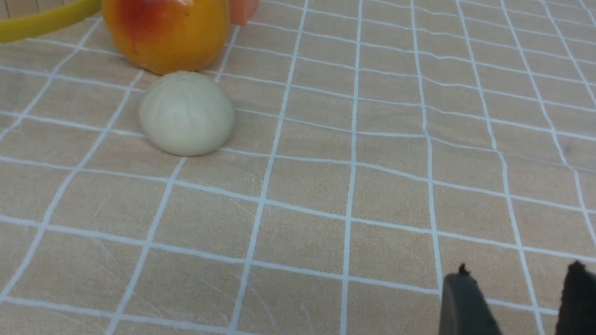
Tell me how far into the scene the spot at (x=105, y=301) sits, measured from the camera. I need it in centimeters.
22.7 cm

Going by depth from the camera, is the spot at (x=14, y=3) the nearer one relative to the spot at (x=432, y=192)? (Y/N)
N

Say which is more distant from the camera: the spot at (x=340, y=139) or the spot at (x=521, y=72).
The spot at (x=521, y=72)

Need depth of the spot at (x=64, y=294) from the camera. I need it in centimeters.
22.6 cm

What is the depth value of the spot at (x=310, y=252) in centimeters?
26.1 cm

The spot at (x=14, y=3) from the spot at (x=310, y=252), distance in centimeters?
26.1 cm

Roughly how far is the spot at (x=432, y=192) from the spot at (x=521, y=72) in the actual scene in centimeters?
18.4 cm

